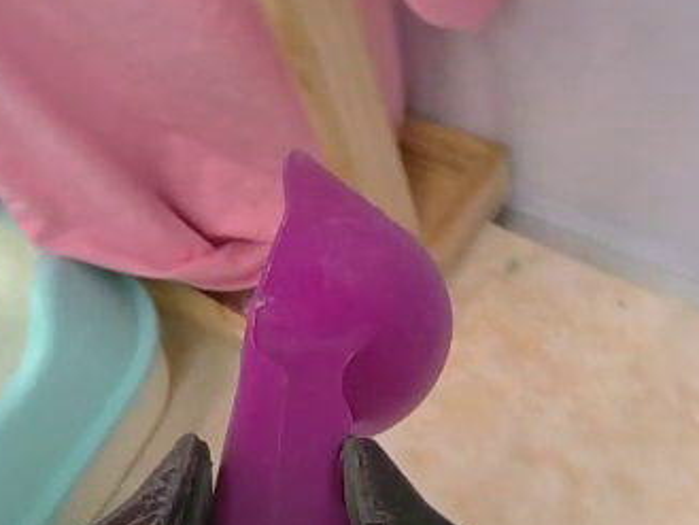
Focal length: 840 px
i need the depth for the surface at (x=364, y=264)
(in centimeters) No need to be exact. around 18 cm
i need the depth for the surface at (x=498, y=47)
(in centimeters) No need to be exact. around 59 cm
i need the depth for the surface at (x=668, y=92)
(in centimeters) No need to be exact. around 52 cm
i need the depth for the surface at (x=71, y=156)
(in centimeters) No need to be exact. around 52 cm
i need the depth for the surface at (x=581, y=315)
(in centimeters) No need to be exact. around 63 cm
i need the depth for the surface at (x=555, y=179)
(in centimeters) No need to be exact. around 66 cm
